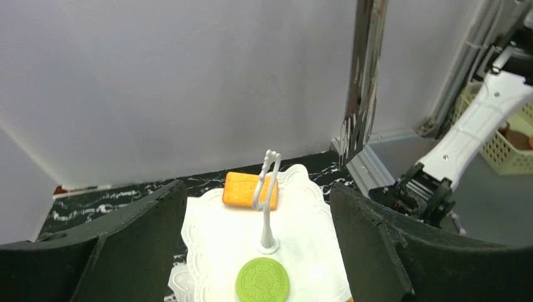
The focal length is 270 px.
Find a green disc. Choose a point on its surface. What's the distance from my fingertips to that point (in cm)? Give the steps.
Where the fingertips would meet: at (257, 186), depth: about 14.9 cm
Green disc: at (261, 277), depth: about 22.4 cm
Forward = object depth - fingertip depth = 22.4 - 14.9 = 7.5 cm
Right of the fingertips: about 0.3 cm
Down from the fingertips: about 8.4 cm
Total distance = sqrt(forward^2 + right^2 + down^2) = sqrt(7.5^2 + 0.3^2 + 8.4^2) = 11.3 cm
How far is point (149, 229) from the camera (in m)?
0.100
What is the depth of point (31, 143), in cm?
58.9
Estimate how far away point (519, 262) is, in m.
0.044
